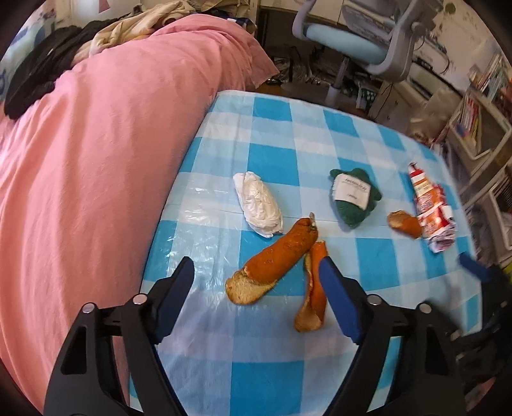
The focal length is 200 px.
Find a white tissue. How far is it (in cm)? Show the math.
Position in the image: (262, 212)
Edge pixels: (244, 173), (272, 236)
Apparent size = sqrt((272 - 244)**2 + (236 - 173)**2) = 69 px
Actual size ~ 6.1 cm
Distance from the camera = focal length * actual size / apparent size = 200 * 6.1 / 69 = 17.7 cm
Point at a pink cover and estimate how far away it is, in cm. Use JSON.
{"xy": [89, 162], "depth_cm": 13.1}
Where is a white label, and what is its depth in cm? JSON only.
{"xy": [349, 188], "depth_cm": 17.9}
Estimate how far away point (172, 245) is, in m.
0.153
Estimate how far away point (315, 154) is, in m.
0.230
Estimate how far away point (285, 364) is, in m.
0.116
